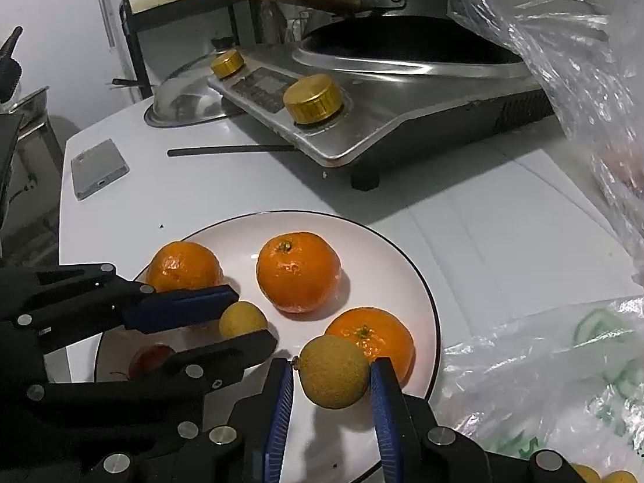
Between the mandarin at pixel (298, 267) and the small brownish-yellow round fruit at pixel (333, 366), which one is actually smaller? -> the small brownish-yellow round fruit
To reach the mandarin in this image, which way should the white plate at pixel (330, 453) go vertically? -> up
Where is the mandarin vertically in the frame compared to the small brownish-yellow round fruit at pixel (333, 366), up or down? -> up
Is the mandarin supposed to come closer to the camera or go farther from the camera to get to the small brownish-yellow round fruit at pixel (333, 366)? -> closer
